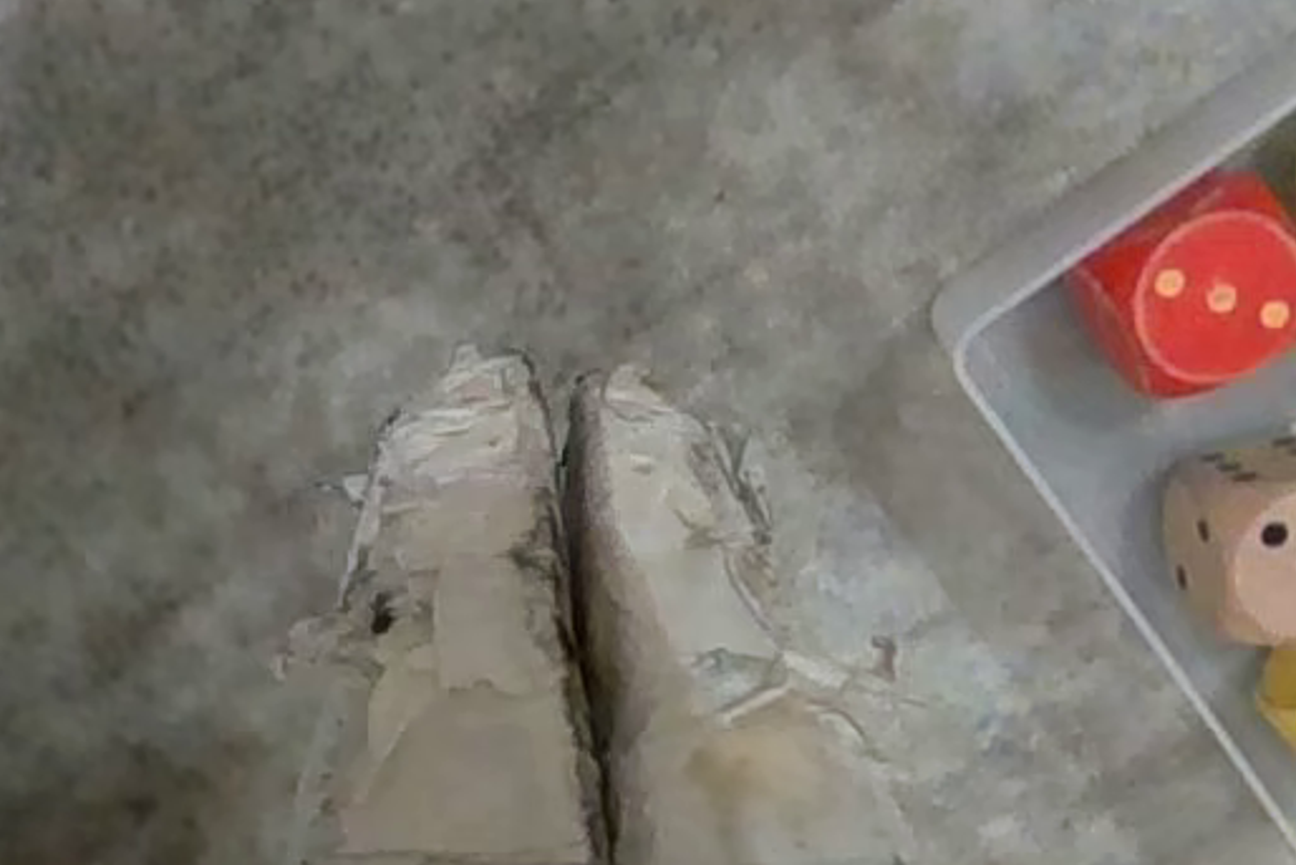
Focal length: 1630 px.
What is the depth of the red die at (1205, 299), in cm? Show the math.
True span ~ 5.0 cm
Opposite edges: (1152, 219), (1254, 372)
Apparent span = sqrt((1254 - 1152)**2 + (372 - 219)**2) = 184 px
Depth = focal length * true span / apparent span = 1630 * 5.0 / 184 = 44.3 cm
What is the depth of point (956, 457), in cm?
49.6
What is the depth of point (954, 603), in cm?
50.9
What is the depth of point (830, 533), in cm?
50.6
